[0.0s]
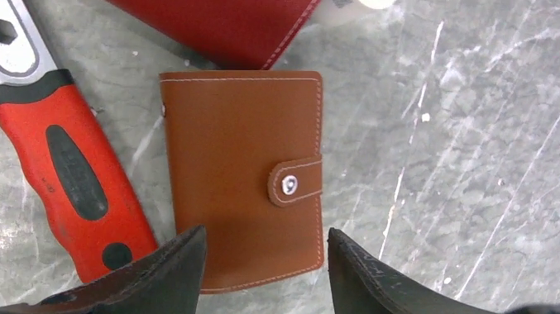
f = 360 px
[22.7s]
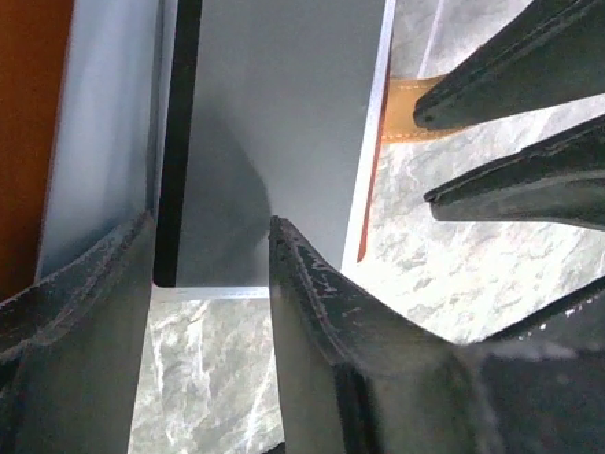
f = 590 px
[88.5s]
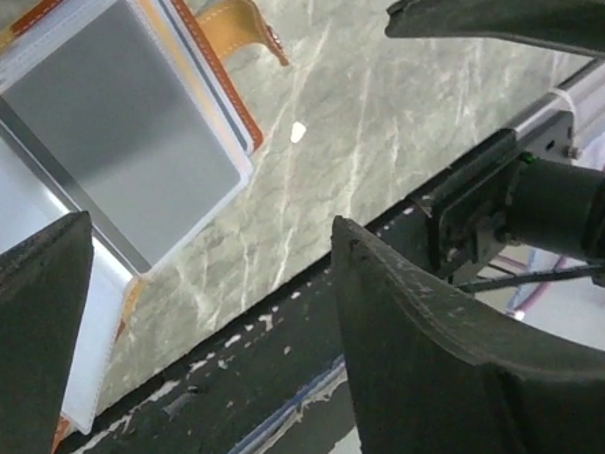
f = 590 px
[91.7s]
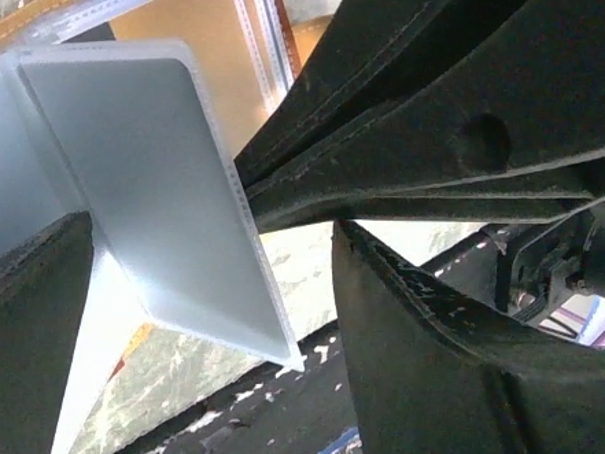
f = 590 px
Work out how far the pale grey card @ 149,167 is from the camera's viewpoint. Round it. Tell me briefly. That's 14 cm.
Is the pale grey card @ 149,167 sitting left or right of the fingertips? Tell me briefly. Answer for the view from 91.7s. Left, that's it.
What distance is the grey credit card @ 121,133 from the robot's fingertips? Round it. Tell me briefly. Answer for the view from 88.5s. Around 6 cm to the grey credit card @ 121,133.
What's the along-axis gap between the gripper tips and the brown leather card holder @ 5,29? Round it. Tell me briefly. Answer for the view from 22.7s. The brown leather card holder @ 5,29 is 1 cm ahead.
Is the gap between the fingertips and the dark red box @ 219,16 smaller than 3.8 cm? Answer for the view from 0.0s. No.
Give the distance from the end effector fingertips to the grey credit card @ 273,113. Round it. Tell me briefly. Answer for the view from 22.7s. Close to 3 cm.
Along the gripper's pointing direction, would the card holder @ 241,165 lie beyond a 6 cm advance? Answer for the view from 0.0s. No.
